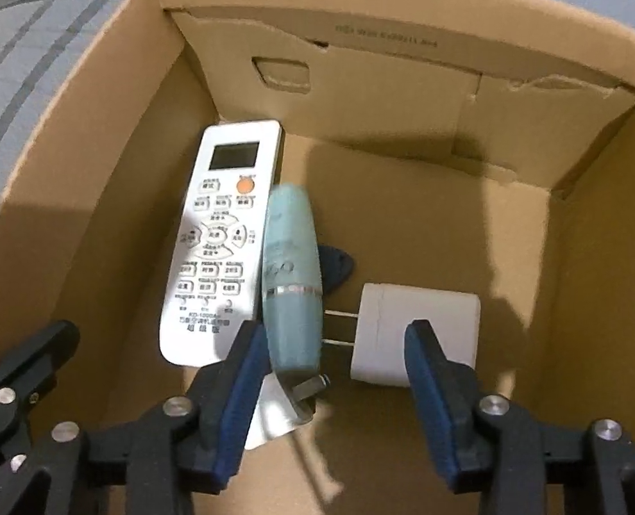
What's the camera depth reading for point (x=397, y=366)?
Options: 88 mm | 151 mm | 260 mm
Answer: 151 mm
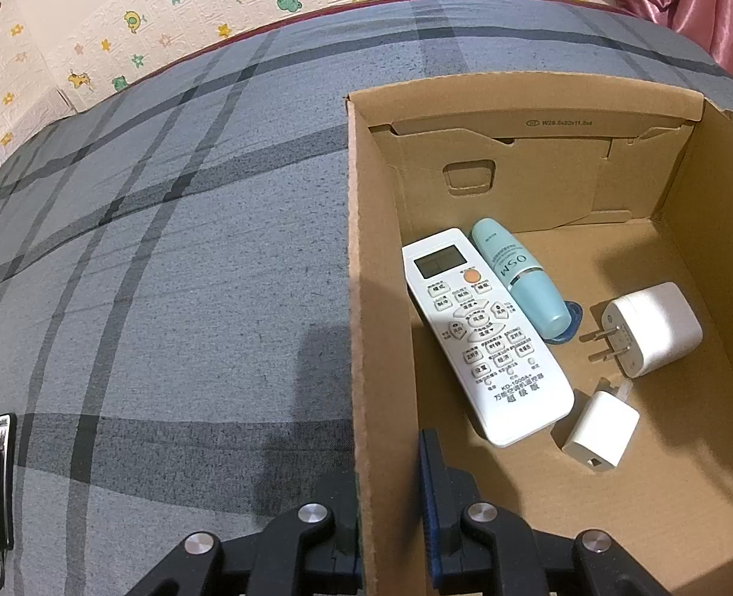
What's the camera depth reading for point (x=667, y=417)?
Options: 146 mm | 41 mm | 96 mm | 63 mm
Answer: 146 mm
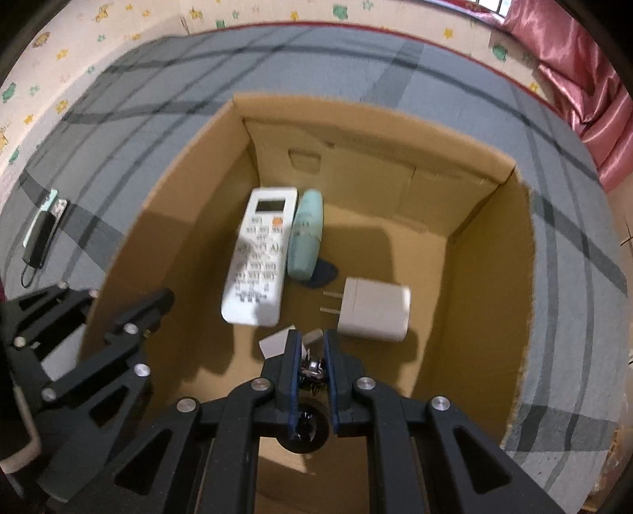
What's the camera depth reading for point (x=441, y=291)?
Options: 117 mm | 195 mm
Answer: 195 mm
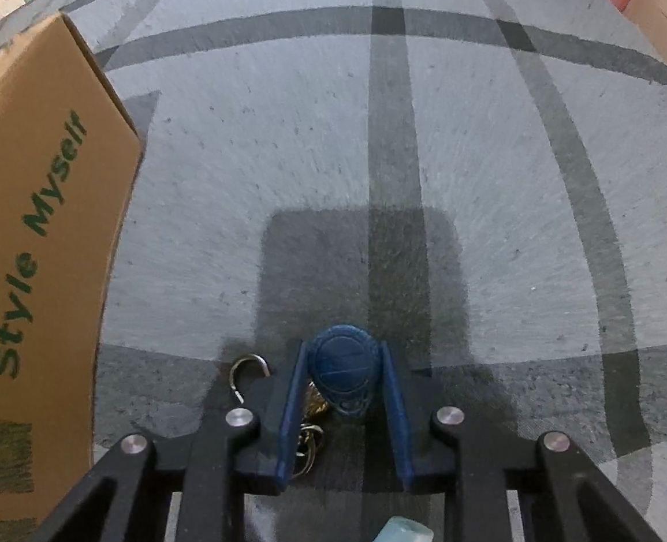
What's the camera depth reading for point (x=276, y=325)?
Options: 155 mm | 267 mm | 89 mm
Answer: 155 mm
